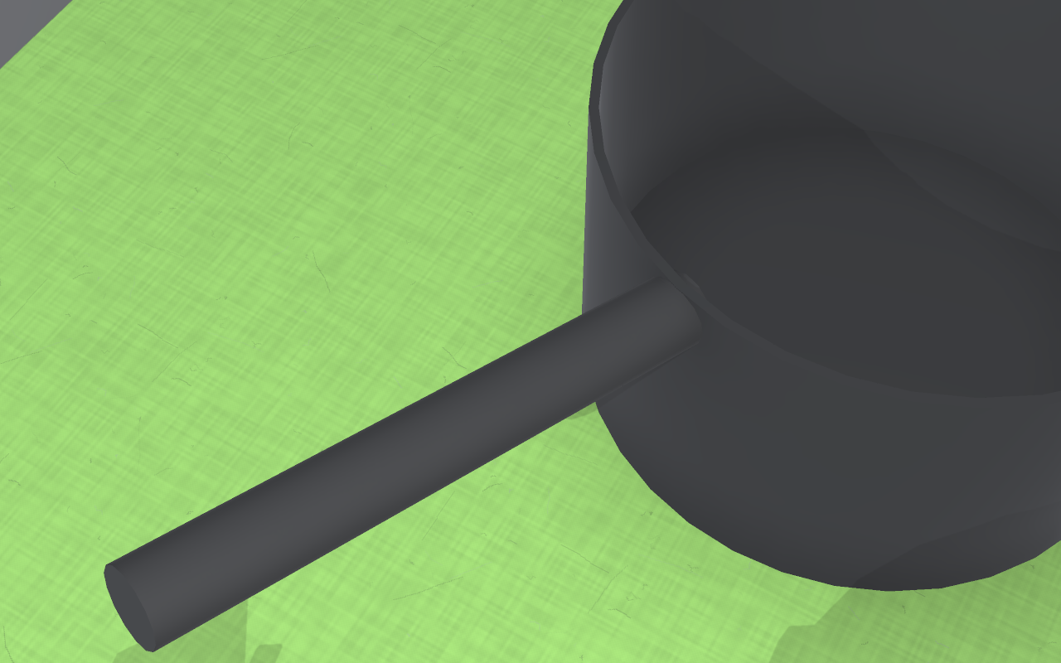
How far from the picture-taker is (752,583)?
51.3 cm

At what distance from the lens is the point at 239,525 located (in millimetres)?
365

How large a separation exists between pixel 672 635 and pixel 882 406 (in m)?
0.120

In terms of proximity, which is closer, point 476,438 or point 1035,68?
point 476,438

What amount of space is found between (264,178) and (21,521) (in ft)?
0.517

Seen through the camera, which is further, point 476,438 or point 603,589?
point 603,589

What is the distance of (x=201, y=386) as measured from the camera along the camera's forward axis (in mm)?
551

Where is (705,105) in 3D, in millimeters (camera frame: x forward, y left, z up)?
(585, -63, 81)

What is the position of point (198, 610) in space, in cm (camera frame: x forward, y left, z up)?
(35.8, 7.3, -6.1)

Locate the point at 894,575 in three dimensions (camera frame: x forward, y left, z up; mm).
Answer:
(503, -113, -76)

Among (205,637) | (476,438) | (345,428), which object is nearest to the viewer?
(476,438)

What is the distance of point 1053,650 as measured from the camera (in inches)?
19.78

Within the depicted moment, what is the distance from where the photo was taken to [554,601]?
20.03 inches

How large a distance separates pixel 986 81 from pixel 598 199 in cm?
18.7

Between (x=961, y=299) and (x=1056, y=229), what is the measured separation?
0.167ft

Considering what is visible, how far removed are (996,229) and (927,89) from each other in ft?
0.187

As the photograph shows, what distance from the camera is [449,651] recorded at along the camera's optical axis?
49.8 cm

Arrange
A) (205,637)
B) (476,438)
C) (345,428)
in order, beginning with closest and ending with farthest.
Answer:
(476,438), (205,637), (345,428)

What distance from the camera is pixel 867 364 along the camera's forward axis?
557 mm

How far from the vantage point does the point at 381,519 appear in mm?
387

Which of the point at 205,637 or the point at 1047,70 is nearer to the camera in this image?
the point at 205,637

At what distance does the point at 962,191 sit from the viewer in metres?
0.601

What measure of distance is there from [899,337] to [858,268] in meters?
0.032
